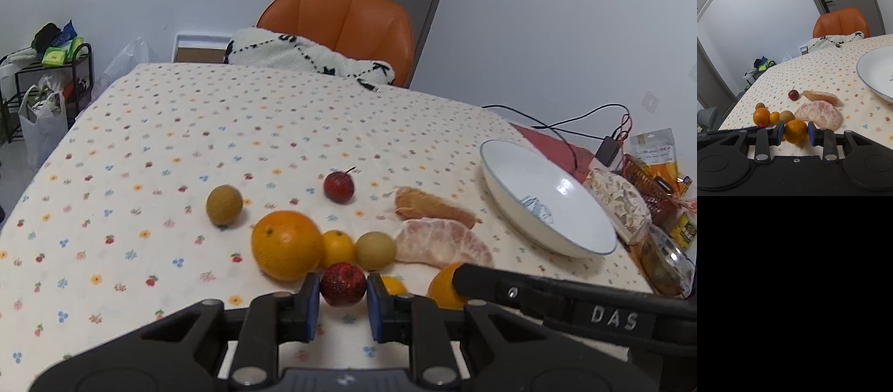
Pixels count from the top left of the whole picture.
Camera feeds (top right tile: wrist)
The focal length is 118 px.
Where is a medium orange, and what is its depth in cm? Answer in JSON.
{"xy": [796, 131], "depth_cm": 12.9}
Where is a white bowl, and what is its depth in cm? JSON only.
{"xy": [877, 67], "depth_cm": 21.3}
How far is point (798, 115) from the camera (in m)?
0.217
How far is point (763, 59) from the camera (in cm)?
190.7
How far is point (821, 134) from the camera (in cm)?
9.8
